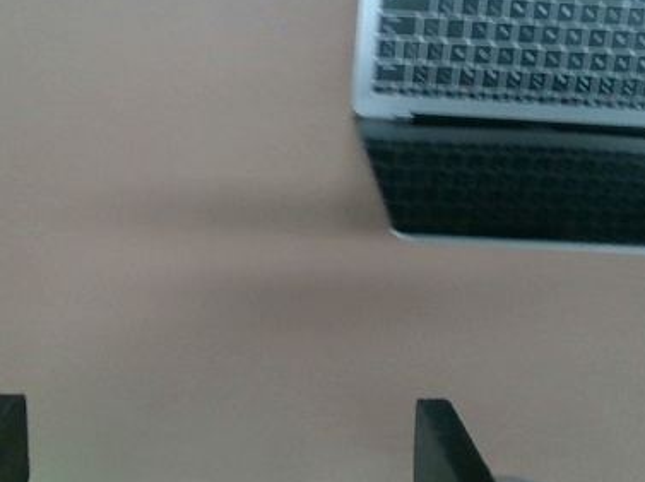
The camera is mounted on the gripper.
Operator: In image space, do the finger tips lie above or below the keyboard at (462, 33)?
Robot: below
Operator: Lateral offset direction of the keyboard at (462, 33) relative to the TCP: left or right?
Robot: right
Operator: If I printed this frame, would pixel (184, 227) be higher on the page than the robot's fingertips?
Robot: yes
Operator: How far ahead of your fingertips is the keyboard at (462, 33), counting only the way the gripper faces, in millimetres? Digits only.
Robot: 369
